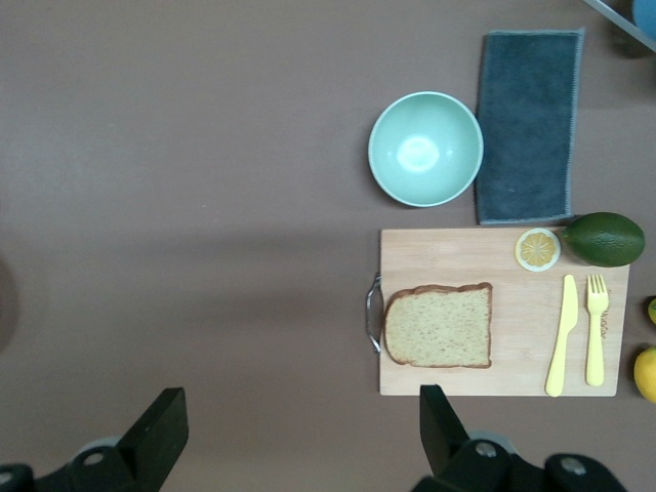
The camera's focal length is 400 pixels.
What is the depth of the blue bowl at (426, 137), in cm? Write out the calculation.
Physical span: about 13.4 cm
Opposite edges: (425, 91), (425, 206)
Apparent span = 206 - 91 = 115 px
Depth = focal length * physical span / apparent span = 400 * 13.4 / 115 = 46.6 cm
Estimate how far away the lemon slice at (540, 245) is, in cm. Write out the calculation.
Physical span: about 5.8 cm
Opposite edges: (521, 265), (553, 233)
Apparent span = sqrt((553 - 521)^2 + (265 - 233)^2) = 45 px
Depth = focal length * physical span / apparent span = 400 * 5.8 / 45 = 51.6 cm
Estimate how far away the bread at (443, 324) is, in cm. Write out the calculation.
Physical span: about 14.4 cm
Opposite edges: (384, 324), (489, 324)
Apparent span = 489 - 384 = 105 px
Depth = focal length * physical span / apparent span = 400 * 14.4 / 105 = 54.9 cm
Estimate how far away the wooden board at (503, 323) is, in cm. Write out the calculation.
Physical span: about 23.7 cm
Opposite edges: (503, 395), (504, 228)
Apparent span = sqrt((504 - 503)^2 + (395 - 228)^2) = 167 px
Depth = focal length * physical span / apparent span = 400 * 23.7 / 167 = 56.8 cm
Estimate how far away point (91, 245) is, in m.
0.554
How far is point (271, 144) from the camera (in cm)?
52.4
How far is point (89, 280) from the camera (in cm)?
56.2
